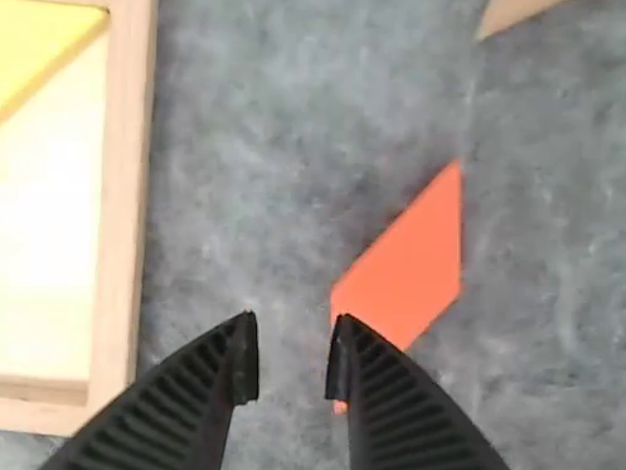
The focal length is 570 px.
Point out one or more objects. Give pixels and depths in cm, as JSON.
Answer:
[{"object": "orange parallelogram", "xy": [403, 271], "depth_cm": 15.9}]

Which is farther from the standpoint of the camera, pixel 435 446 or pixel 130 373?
pixel 130 373

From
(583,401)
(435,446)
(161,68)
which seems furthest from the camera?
(583,401)

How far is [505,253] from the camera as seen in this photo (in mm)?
163

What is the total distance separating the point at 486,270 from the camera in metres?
0.163

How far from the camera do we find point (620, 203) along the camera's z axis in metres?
0.163

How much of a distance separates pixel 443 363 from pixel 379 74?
0.272ft

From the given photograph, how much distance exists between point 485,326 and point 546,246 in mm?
28

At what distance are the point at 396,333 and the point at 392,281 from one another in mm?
15

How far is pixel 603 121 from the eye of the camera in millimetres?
159

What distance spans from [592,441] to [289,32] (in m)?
0.146

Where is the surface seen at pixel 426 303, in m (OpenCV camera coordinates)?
(0.032, 0.019, 0.161)

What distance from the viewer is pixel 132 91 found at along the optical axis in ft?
0.466

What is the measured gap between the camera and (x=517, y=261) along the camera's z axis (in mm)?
163

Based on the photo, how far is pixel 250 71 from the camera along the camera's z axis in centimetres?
15.2

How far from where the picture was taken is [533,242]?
16.3 cm

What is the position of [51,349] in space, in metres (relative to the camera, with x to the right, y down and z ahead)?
(-0.074, 0.032, 0.158)
